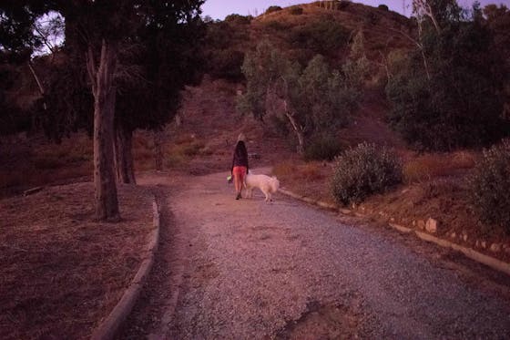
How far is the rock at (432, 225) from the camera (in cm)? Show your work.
Edge pixels: (431, 217), (431, 233)
Physical size ≈ 27.5 cm
Size in pixels = 233 − 217 = 16 px
Focal length ≈ 400 px
Distance = focal length × physical size / size in pixels = 400 × 27.5 / 16 = 687.5 cm
